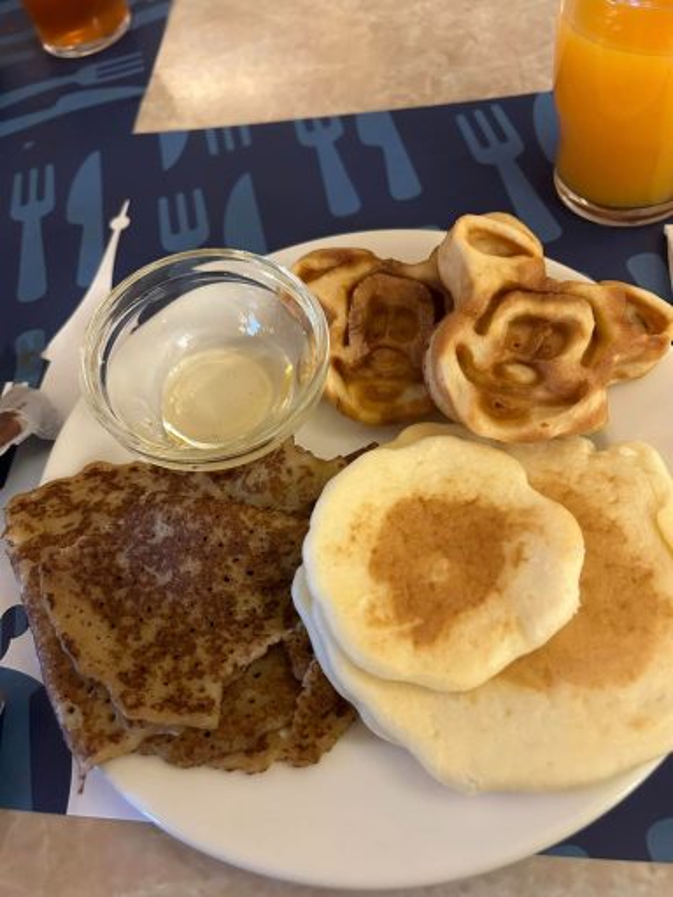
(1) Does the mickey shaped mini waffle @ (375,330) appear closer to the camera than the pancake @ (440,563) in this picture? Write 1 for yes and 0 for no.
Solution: 0
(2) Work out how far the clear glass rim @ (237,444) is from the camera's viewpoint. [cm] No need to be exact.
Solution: 46 cm.
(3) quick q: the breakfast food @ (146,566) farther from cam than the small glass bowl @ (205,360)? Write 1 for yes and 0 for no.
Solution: 0
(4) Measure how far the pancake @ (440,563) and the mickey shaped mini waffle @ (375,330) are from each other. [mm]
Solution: 106 mm.
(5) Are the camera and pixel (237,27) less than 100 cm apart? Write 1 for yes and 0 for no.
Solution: 1
